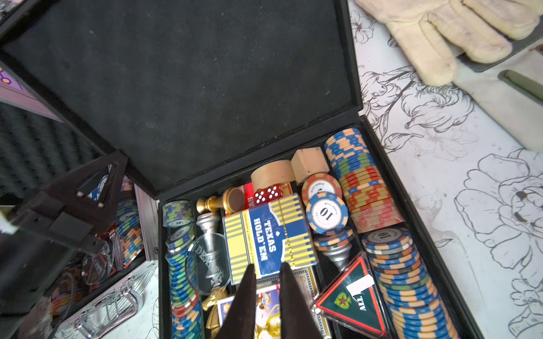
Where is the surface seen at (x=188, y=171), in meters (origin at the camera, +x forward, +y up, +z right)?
(0.270, -0.007, -0.110)

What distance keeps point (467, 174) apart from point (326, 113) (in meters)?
0.148

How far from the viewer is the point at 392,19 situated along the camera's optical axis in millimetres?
242

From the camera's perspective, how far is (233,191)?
0.231 metres

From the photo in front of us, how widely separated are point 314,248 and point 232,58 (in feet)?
0.642

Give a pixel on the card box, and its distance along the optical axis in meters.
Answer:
[270,235], 0.196 meters

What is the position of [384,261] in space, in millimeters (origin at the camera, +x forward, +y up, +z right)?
(156, -73, 97)

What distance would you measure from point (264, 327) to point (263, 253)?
2.31 inches

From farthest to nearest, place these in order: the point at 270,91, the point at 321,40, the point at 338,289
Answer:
the point at 270,91 > the point at 321,40 > the point at 338,289

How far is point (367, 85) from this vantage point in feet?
0.819

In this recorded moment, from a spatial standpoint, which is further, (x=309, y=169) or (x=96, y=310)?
(x=96, y=310)

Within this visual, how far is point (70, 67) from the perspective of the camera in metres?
0.195

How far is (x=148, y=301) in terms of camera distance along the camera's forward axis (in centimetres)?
27.8

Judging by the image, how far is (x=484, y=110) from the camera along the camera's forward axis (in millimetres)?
196

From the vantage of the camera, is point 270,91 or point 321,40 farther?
point 270,91

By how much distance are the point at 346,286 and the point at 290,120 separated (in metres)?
0.168

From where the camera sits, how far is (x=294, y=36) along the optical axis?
187mm

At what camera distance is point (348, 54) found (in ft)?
0.628
